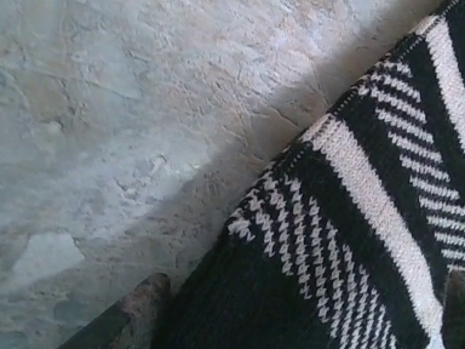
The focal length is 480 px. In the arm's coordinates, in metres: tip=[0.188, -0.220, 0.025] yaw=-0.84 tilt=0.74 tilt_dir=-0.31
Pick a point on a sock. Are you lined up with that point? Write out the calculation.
Sock: pixel (305, 321)
Going straight down, the gripper lands at: (281, 282)
Gap right in the image ≈ 0.006 m
Gap up in the image ≈ -0.010 m
Image right, in the arm's axes = (cos(yaw), sin(yaw)) = (cos(-0.84), sin(-0.84)) = (0.667, -0.745)
Image up, in the arm's axes = (-sin(yaw), cos(yaw)) = (0.745, 0.667)
Move = gap right × image right + gap up × image up = 0.006 × (0.667, -0.745) + (-0.010) × (0.745, 0.667) = (-0.003, -0.011) m
Goal = tip + move = (0.188, -0.220) + (-0.003, -0.011) = (0.185, -0.231) m
Distance to move = √((-0.003)² + (-0.011)²) = 0.011 m
Lined up (within 0.02 m)? 0.011 < 0.02, so yes
